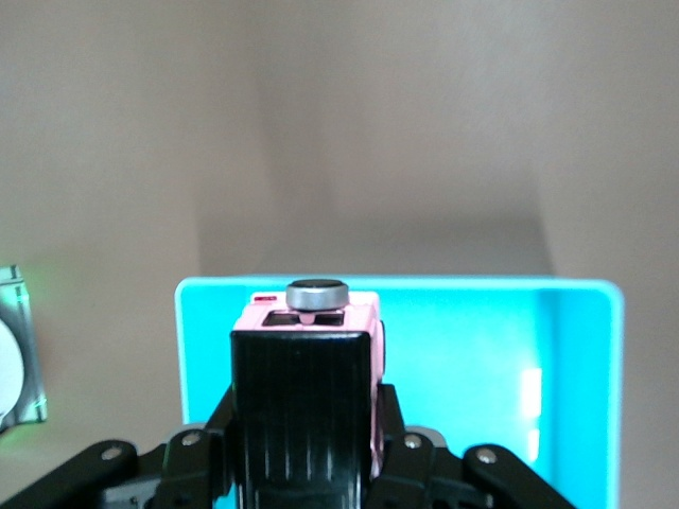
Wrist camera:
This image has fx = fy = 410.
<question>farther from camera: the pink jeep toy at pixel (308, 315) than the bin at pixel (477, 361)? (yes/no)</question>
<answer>no</answer>
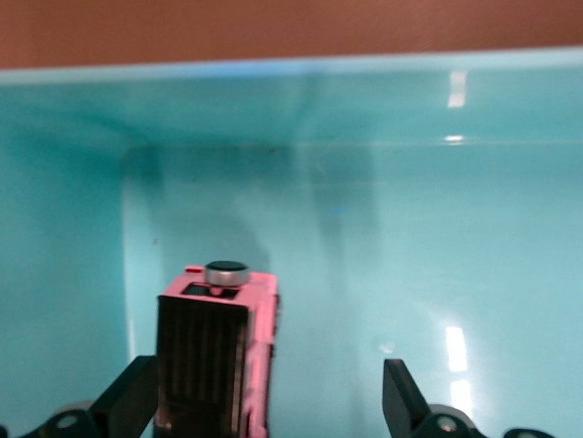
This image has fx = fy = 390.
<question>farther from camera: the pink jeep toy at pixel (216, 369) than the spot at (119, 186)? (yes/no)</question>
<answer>no</answer>
